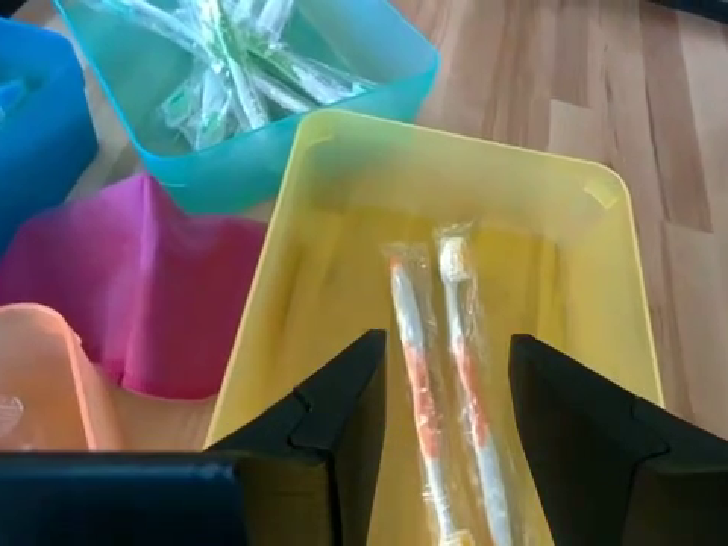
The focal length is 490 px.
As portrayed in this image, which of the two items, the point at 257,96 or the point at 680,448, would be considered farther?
the point at 257,96

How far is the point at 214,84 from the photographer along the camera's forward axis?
0.33m

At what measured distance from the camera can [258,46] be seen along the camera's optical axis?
347 millimetres

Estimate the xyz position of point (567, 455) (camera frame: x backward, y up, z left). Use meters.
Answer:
(-0.074, -0.028, -0.032)

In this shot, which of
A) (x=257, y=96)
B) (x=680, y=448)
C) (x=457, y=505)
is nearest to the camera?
(x=680, y=448)

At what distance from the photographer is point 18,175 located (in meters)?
0.26

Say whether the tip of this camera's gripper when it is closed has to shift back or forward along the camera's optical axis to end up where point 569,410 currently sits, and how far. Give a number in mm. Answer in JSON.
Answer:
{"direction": "back", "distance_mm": 36}

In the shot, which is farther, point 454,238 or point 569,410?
point 454,238

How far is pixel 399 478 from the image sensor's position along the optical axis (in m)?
0.24

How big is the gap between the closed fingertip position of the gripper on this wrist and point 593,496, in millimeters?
46

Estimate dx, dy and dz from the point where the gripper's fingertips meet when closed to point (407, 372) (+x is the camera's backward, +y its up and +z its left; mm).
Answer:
(-157, -34, -5)

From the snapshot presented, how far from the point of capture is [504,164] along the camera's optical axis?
277mm

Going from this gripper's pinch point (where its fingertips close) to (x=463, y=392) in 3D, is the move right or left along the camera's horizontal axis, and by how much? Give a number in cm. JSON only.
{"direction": "right", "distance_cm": 3.4}

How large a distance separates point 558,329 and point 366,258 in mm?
124

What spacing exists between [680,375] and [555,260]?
0.10 m

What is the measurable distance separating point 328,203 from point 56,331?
15.9cm

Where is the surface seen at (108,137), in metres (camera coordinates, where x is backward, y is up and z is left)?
(-0.327, 0.087, 0.162)

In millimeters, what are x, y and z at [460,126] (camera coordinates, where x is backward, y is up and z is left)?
(-370, 111, -74)

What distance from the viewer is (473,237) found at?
311 millimetres

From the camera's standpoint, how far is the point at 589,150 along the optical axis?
370mm

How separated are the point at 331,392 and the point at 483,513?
0.18m

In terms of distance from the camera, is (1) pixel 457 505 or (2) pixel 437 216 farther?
(2) pixel 437 216

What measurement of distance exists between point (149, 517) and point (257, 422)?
0.03 meters

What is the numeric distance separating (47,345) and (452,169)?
0.716ft

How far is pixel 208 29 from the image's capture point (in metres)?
0.34

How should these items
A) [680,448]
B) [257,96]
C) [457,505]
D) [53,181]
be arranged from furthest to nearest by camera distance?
[257,96] > [53,181] > [457,505] > [680,448]

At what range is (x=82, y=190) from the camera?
1.007 feet
